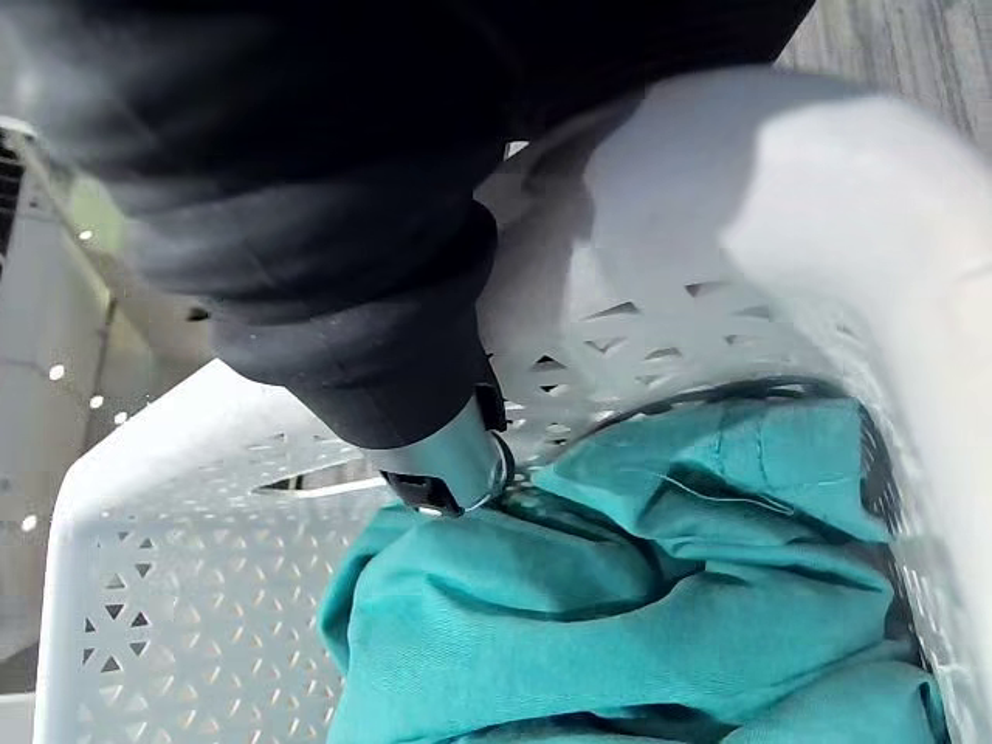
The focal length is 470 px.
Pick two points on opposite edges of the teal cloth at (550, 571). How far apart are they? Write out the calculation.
Real size ~ 14.5 cm
Edges: (340, 571), (882, 571)
Size in the image = 882 - 340 = 542 px
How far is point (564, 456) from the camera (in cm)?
11.9
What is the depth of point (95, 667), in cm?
16.1
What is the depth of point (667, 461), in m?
0.11
